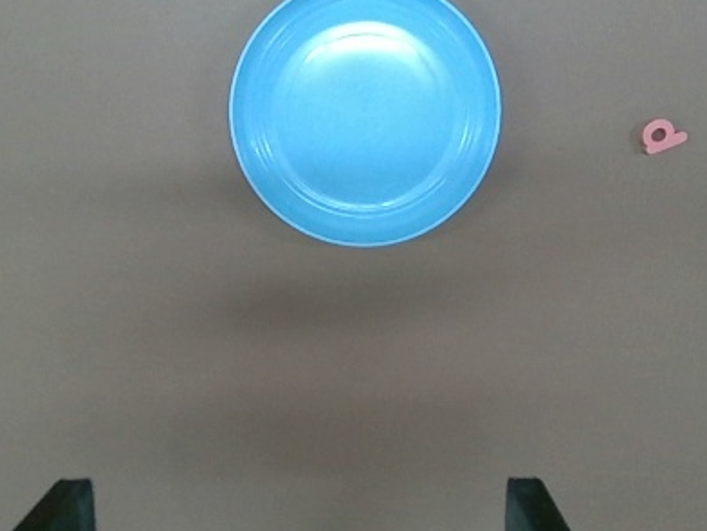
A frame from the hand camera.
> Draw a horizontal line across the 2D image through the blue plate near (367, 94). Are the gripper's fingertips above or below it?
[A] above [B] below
B
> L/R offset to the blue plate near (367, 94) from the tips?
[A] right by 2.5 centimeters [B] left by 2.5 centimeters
A
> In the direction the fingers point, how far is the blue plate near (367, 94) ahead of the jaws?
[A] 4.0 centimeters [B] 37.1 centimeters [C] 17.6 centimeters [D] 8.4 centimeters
B
